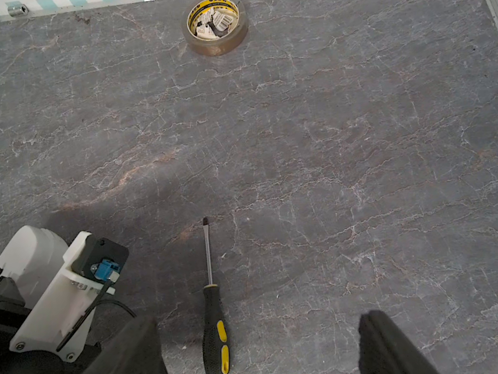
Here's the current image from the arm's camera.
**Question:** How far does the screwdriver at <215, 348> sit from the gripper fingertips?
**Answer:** 25.3 cm

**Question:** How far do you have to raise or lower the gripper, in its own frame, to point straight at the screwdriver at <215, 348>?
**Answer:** down 20.7 cm

